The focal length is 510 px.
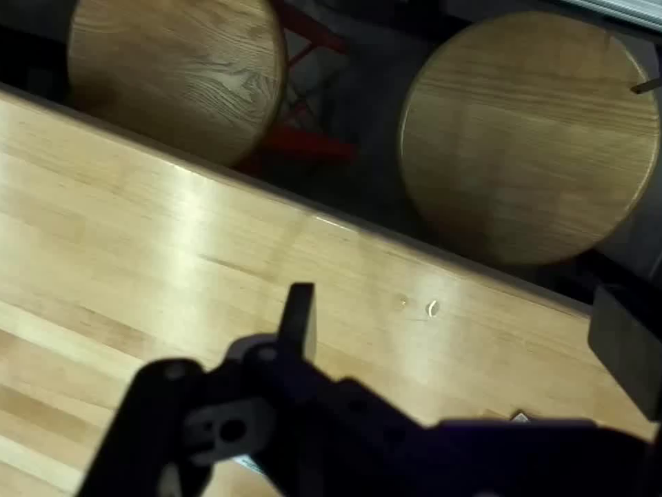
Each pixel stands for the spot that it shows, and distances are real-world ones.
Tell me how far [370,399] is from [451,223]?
0.622 metres

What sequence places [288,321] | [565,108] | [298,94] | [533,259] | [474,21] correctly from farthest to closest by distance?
[298,94]
[474,21]
[533,259]
[565,108]
[288,321]

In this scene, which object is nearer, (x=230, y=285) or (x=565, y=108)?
(x=230, y=285)

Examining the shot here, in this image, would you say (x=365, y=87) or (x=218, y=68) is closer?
(x=218, y=68)

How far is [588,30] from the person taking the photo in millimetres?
605

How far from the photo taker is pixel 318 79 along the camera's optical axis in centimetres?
129.2

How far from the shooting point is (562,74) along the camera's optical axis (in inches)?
24.55

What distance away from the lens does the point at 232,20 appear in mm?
702

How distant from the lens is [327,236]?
1.299ft

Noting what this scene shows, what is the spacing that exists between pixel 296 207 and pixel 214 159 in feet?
1.263

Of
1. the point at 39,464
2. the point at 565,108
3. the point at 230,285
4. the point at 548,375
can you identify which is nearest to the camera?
the point at 548,375

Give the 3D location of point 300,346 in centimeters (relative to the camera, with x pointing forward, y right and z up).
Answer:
(12.4, -0.7, -2.4)

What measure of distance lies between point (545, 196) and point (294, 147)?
42.7cm

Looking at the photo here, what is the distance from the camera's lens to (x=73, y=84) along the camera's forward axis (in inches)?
30.24

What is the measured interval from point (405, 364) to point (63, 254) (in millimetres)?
303

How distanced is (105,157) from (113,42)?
0.409 metres

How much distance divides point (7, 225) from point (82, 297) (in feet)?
0.291

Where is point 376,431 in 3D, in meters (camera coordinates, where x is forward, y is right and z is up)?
(0.083, 0.008, -0.030)

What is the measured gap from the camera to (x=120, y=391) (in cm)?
45.9

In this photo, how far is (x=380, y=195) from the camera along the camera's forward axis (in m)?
1.308

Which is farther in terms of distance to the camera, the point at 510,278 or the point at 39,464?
the point at 39,464

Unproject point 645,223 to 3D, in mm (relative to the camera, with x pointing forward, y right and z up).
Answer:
(1217, 784, 61)

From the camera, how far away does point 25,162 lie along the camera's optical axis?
0.439 m
